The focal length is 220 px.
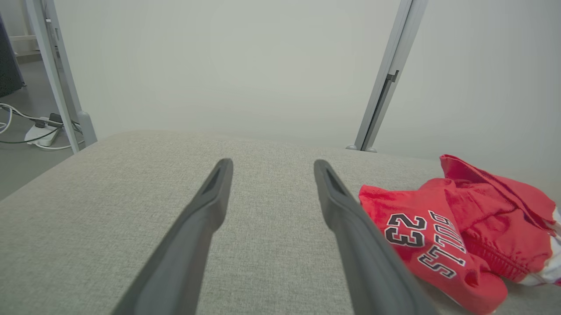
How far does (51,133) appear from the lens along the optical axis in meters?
1.012

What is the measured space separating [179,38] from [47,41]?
51.1 centimetres

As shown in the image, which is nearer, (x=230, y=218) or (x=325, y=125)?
(x=230, y=218)

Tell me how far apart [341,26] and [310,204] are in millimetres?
527

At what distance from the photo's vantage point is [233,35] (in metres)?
0.606

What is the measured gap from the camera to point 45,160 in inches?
35.67

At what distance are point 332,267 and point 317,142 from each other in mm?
572

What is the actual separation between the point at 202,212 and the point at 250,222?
177 millimetres

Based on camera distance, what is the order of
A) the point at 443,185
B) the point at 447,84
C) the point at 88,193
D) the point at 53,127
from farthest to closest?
1. the point at 53,127
2. the point at 447,84
3. the point at 88,193
4. the point at 443,185

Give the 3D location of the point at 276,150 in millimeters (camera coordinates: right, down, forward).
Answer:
(-5, -2, 408)

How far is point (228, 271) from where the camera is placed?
7.51 inches

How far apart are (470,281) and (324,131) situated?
598 mm

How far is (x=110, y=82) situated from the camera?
2.276 feet

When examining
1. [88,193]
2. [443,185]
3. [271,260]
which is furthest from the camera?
[88,193]

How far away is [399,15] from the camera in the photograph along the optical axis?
0.557 m

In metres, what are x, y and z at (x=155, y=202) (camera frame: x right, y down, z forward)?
(-0.148, 0.061, 0.253)

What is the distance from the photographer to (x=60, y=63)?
2.227 ft

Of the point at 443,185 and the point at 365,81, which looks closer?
the point at 443,185

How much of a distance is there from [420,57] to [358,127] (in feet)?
0.862

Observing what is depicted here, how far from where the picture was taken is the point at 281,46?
0.613 metres

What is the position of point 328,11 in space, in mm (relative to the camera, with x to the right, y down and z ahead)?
(132, -375, 563)

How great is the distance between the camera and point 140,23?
603 mm

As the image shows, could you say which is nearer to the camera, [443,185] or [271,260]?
[271,260]
